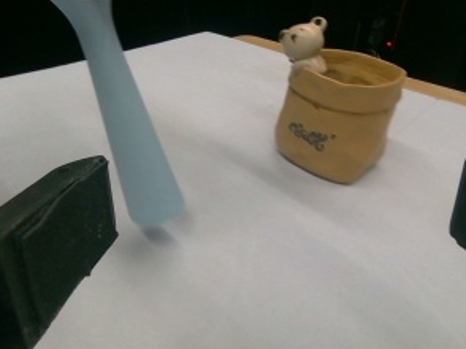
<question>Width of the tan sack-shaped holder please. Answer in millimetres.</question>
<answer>73mm, roughly.</answer>
